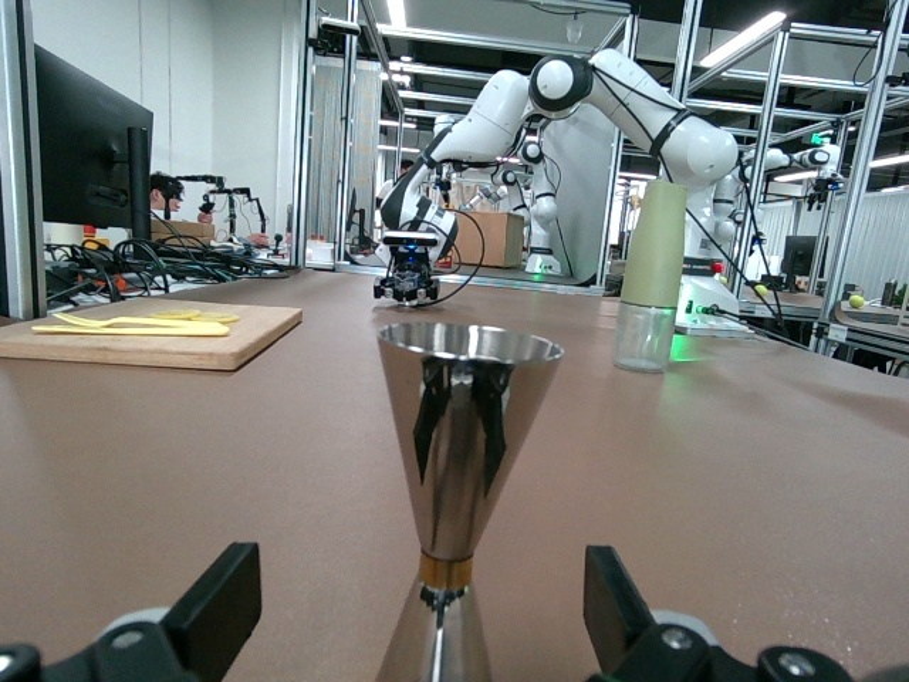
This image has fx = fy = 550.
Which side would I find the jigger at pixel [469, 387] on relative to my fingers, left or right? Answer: From what I can see, right.
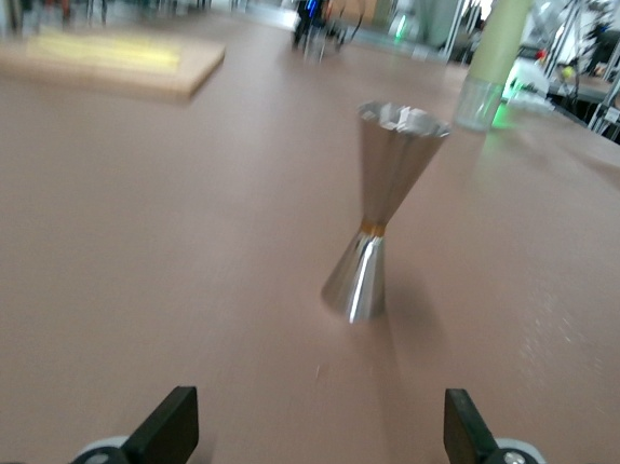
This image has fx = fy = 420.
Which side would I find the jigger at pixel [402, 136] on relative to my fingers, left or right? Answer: From what I can see, right.
